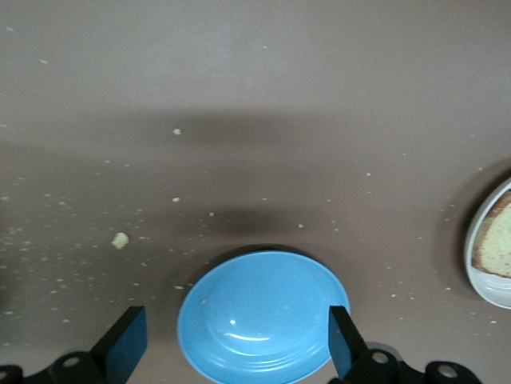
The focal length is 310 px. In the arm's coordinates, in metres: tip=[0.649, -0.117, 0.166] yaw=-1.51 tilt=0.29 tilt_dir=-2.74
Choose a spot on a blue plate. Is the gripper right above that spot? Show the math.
Blue plate: pixel (260, 315)
Where the gripper would land: (231, 197)
Gap right in the image ≈ 0.027 m
Gap up in the image ≈ -0.150 m
Image right, in the arm's axes = (cos(yaw), sin(yaw)) = (cos(-1.51), sin(-1.51)) = (0.061, -0.998)
Image up, in the arm's axes = (-sin(yaw), cos(yaw)) = (0.998, 0.061)
Move = gap right × image right + gap up × image up = 0.027 × (0.061, -0.998) + (-0.150) × (0.998, 0.061) = (-0.148, -0.036) m
Target = tip + move = (0.649, -0.117) + (-0.148, -0.036) = (0.501, -0.153) m
Length of the move = √((-0.148)² + (-0.036)²) = 0.152 m
Lined up (within 0.02 m)? 0.152 ≥ 0.02, so no
